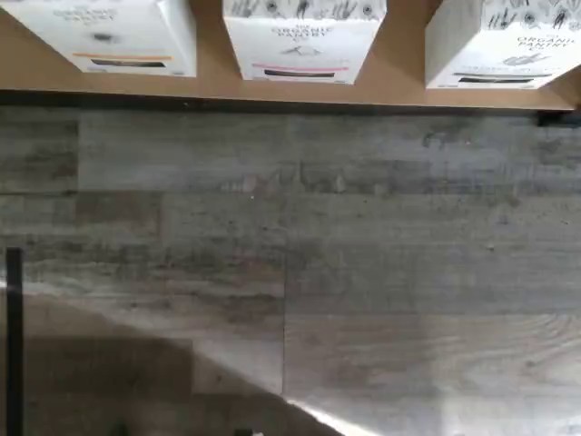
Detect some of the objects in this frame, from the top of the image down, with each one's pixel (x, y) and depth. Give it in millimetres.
- white cardboard box: [156, 37]; 473 mm
- white cardboard box: [311, 41]; 452 mm
- white cardboard box: [470, 44]; 443 mm
- black metal bar: [14, 257]; 648 mm

